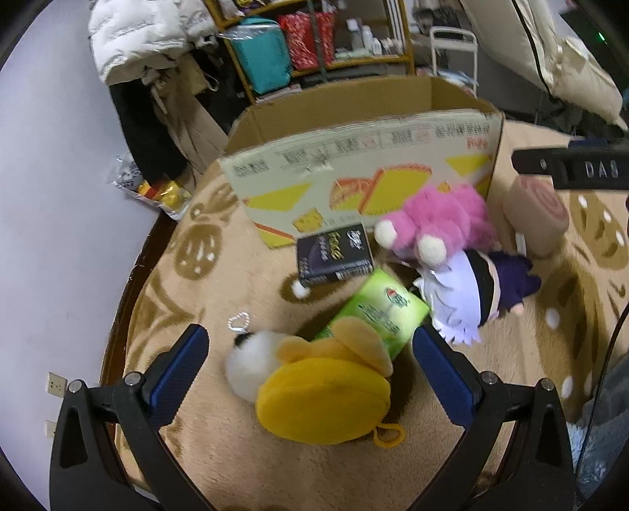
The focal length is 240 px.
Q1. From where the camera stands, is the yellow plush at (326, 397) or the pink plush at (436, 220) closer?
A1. yellow plush

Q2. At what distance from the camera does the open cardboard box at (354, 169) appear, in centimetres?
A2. 18.3

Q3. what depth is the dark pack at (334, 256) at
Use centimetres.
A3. 20.5

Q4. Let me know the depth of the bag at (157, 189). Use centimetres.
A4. 83.7

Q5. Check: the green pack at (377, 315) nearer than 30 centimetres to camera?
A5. Yes.

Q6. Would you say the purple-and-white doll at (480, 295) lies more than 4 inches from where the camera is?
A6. Yes.

